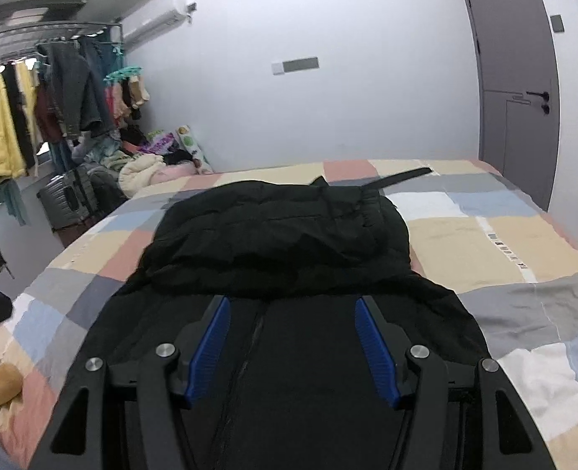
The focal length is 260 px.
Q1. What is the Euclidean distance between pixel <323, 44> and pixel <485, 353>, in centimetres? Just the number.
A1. 196.6

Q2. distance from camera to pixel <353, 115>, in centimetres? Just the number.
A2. 171.0

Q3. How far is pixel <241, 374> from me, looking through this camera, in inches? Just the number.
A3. 9.6

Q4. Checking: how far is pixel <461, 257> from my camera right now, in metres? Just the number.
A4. 0.414

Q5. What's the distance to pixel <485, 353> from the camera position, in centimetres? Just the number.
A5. 20.1

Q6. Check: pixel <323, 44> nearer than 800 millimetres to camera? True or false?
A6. False.

